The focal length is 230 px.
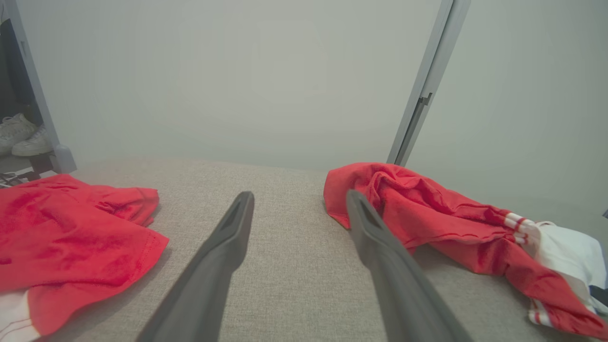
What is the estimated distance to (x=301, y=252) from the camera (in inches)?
9.49

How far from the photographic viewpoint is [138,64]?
20.49 inches

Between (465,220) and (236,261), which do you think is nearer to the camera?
(236,261)

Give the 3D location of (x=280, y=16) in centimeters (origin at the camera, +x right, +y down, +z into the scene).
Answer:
(-4.9, -32.5, 51.0)

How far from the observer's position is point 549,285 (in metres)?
0.199

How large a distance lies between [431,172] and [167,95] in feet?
2.569

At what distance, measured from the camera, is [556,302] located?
7.43 inches

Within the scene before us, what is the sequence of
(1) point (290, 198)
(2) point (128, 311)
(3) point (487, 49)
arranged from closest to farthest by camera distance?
(2) point (128, 311) → (1) point (290, 198) → (3) point (487, 49)

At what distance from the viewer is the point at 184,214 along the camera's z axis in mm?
269

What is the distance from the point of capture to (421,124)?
2.210 feet

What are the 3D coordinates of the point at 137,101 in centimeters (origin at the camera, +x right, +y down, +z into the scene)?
(-39.9, -15.3, 55.8)

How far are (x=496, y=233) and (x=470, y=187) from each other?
66.0 cm

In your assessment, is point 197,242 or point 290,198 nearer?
point 197,242

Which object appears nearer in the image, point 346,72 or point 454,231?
point 454,231

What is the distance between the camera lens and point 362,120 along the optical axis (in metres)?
0.642

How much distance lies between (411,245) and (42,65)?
0.798 metres

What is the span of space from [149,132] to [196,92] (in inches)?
6.66

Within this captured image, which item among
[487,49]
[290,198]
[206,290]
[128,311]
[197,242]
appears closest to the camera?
[206,290]

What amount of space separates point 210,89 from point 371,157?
0.474 meters

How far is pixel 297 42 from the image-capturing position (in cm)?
53.8

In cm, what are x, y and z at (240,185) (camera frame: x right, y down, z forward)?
(-9.1, 3.0, 34.6)

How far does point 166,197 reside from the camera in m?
0.294

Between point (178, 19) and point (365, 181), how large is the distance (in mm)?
523
